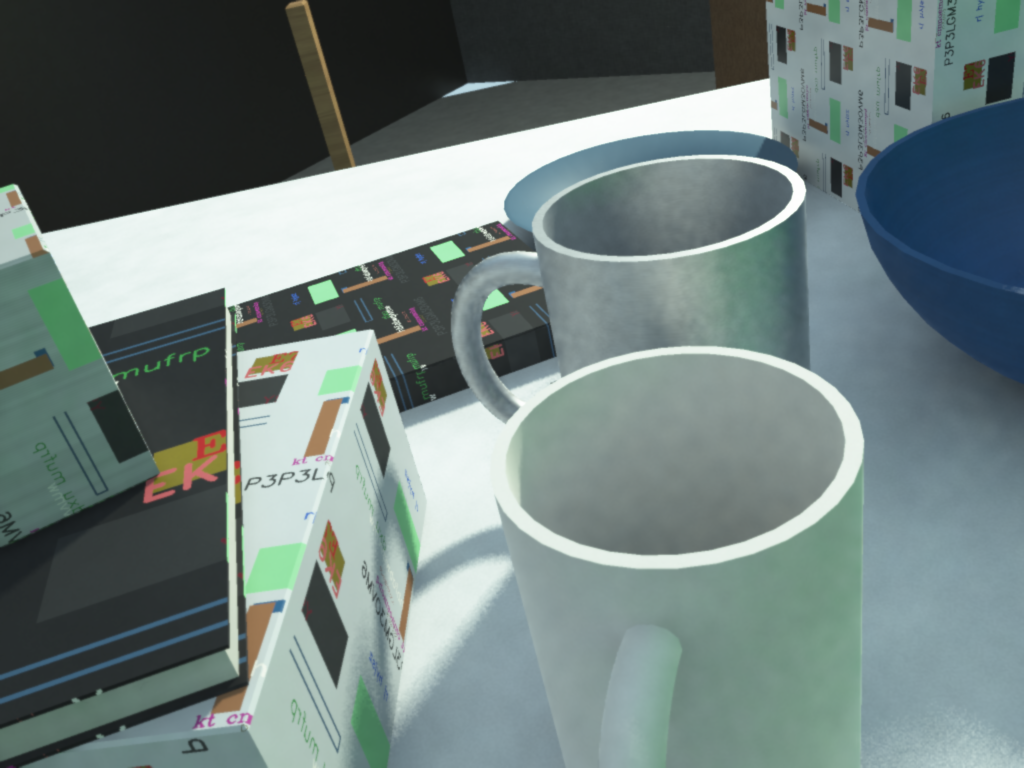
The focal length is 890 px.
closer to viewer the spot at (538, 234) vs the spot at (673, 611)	The spot at (673, 611).
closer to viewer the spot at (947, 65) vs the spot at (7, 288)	The spot at (7, 288).
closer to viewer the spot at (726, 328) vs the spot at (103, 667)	The spot at (103, 667).
